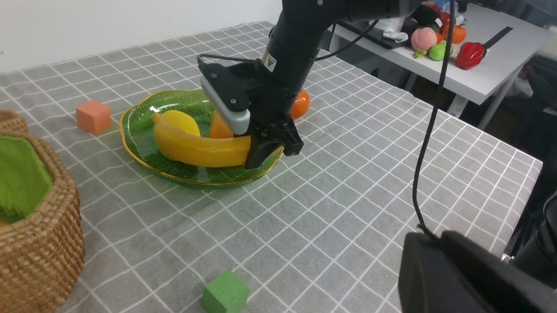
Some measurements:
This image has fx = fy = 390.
camera-to-side table at pixel column 479, row 74 distance (metres): 1.26
camera-to-point at column 126, row 233 distance (metres): 0.49
camera-to-point at column 195, row 187 distance (metres): 0.57
camera-to-point at column 371, row 298 distance (metres): 0.50
camera-to-point at column 381, row 34 distance (metres): 1.29
